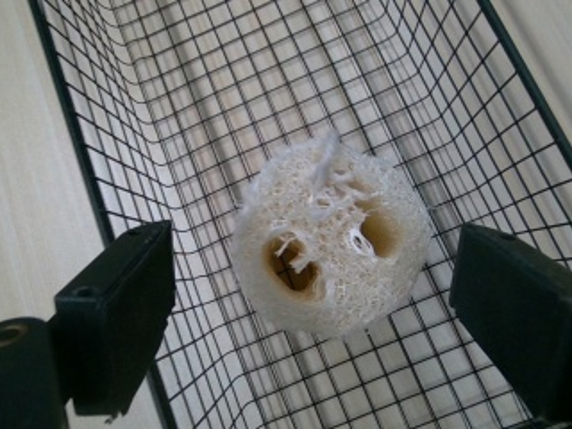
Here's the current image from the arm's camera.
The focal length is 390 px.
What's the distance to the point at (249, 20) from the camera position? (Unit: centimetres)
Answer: roughly 22.0 cm
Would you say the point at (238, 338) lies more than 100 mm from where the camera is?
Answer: yes
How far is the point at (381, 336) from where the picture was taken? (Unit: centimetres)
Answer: roughly 19.0 cm
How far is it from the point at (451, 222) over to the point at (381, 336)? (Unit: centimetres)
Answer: roughly 6.6 cm
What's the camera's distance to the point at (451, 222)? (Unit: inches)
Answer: roughly 7.7 in
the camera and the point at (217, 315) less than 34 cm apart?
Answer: yes
